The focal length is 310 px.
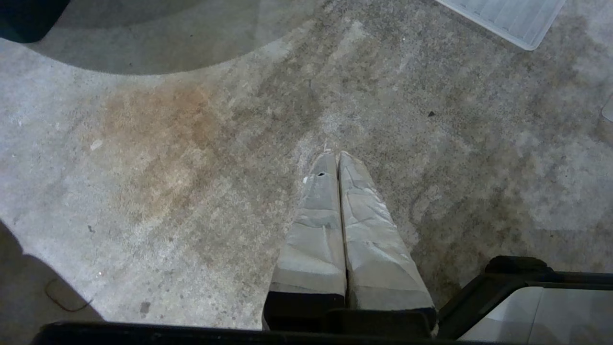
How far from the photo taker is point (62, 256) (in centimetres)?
62.4

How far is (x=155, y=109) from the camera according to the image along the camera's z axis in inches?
25.61

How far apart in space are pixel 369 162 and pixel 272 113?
0.731 feet

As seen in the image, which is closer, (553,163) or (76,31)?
(553,163)

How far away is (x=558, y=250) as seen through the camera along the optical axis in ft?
1.932

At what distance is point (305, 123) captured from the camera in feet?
2.080

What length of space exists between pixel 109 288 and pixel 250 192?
1.108 feet

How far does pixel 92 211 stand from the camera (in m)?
0.632

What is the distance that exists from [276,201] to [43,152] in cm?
50.7

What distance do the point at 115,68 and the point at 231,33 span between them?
0.262 meters

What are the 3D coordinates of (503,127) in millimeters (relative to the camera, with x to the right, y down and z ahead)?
(396, -102, 617)

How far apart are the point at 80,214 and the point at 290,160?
17.62 inches

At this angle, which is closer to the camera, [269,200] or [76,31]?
[269,200]

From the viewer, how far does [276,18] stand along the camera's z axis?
2.174 feet

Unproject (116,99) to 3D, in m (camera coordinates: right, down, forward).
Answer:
(-0.405, -0.168, 0.656)

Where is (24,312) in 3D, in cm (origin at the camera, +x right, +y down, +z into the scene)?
(-56.1, 26.7, 61.4)

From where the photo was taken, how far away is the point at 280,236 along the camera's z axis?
612 mm

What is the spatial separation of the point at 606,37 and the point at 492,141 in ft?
1.063

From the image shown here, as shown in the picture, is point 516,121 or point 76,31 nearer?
point 516,121

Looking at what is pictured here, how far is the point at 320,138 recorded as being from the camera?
2.065 feet

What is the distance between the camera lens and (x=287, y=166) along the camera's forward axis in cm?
62.6
